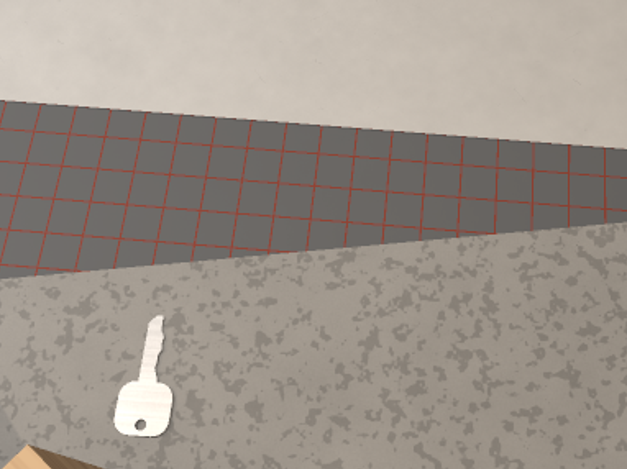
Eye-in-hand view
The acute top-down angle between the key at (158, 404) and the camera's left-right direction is 84 deg.
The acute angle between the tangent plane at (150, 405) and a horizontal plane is 0 deg.
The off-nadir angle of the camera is 23 deg.
